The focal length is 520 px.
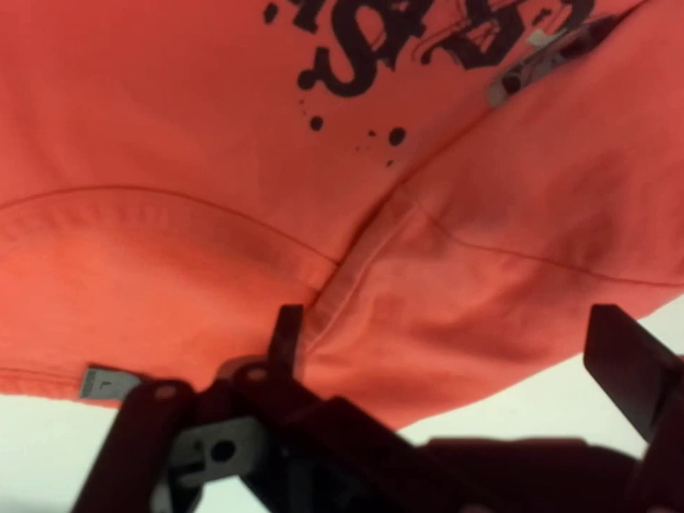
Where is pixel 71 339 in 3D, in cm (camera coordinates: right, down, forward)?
(-9.4, 2.9, 18.1)

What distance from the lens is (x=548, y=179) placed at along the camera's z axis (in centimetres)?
15.9

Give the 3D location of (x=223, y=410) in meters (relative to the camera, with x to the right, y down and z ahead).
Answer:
(-0.025, 0.033, 0.112)

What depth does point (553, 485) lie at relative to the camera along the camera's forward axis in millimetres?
86

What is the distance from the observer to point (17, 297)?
16.9 cm

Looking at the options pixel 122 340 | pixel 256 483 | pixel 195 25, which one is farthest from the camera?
pixel 122 340

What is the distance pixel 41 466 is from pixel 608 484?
0.214 m

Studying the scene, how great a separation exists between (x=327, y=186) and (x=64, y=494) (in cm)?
17.9

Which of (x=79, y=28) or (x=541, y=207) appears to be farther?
(x=541, y=207)

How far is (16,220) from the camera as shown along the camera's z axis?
155 millimetres

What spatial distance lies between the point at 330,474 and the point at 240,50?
10.7 centimetres

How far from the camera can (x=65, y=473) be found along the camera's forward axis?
0.216 m

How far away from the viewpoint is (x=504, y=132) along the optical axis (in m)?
0.151

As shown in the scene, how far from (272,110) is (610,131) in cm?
9.9

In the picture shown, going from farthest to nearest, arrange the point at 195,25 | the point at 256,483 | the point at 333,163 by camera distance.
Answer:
1. the point at 333,163
2. the point at 195,25
3. the point at 256,483

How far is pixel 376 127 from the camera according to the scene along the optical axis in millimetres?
151

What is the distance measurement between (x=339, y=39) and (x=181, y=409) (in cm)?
10.0

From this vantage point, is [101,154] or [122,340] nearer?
[101,154]

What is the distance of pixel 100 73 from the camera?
0.137 metres

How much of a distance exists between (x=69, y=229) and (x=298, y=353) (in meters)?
0.082

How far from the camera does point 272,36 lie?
0.137 metres

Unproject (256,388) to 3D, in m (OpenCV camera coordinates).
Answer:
(-0.018, 0.028, 0.111)
